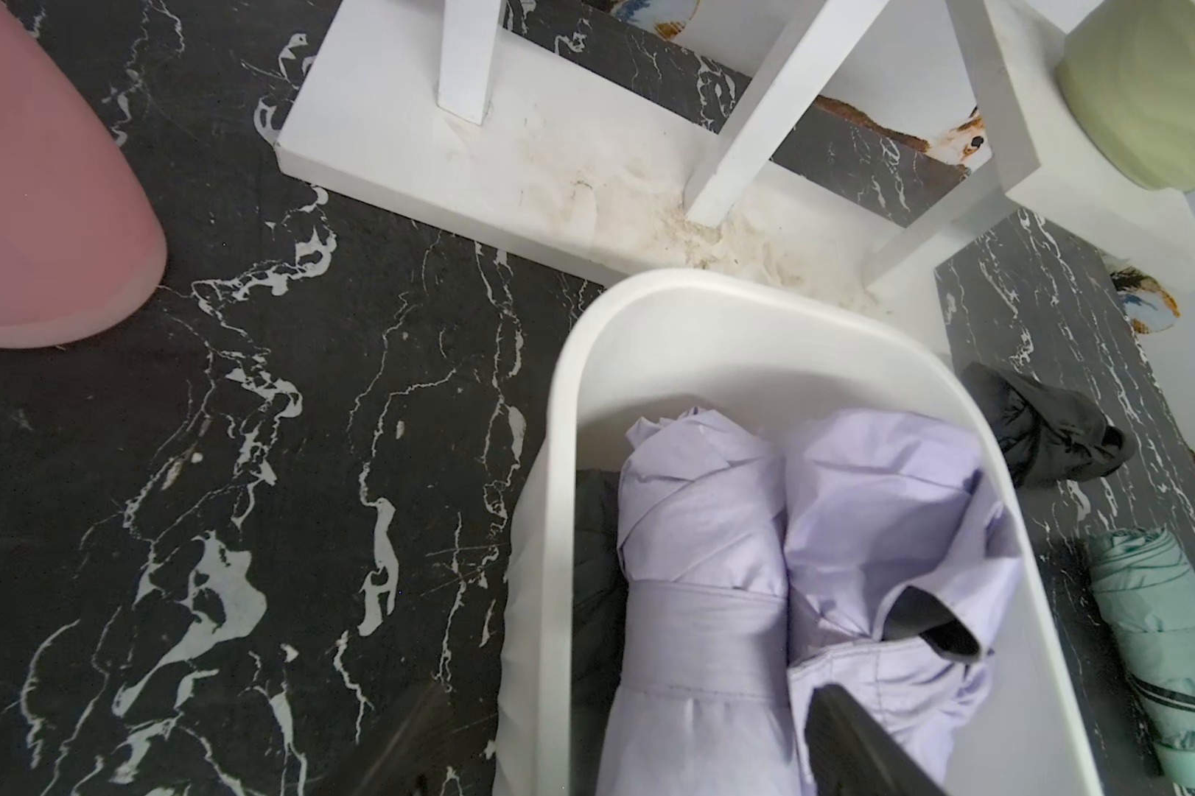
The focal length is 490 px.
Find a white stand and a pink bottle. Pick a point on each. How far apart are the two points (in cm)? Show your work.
White stand: at (821, 34), depth ≈ 22.6 cm
Pink bottle: at (50, 228), depth ≈ 15.6 cm
Difference in the image plane ≈ 29.3 cm
Depth difference = 22.6 - 15.6 = 7.0 cm
Distance = √(difference in the image plane² + depth difference²) = √(29.3² + 7.0²) = 30.1 cm
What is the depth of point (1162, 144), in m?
0.230
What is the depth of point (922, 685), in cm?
13.0
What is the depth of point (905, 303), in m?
0.395
